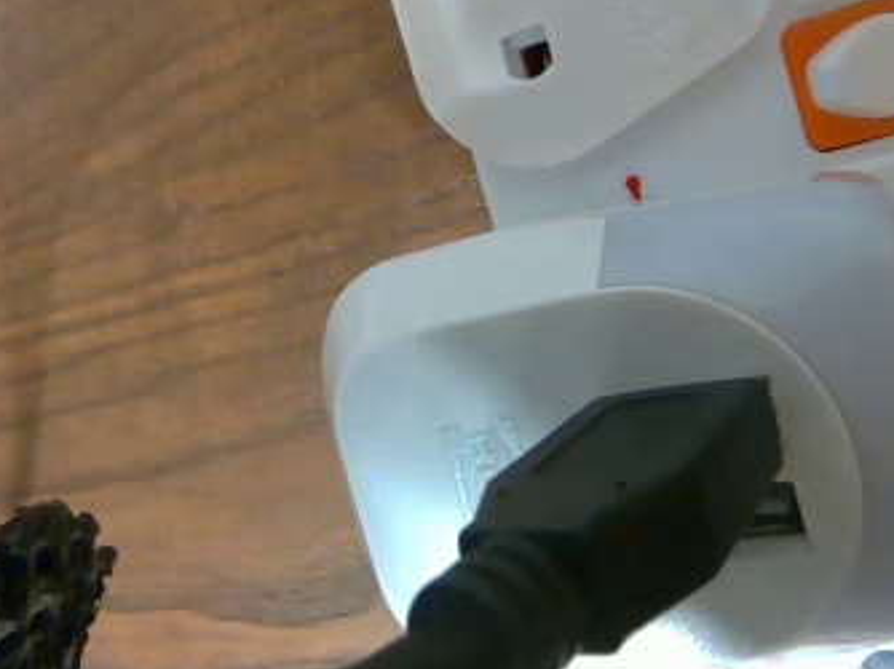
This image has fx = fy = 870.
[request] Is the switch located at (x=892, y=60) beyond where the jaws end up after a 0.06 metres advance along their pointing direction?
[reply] nope
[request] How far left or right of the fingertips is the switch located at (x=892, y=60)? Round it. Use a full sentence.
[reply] The TCP must translate sideways to align with the switch located at (x=892, y=60), by 2 inches right.
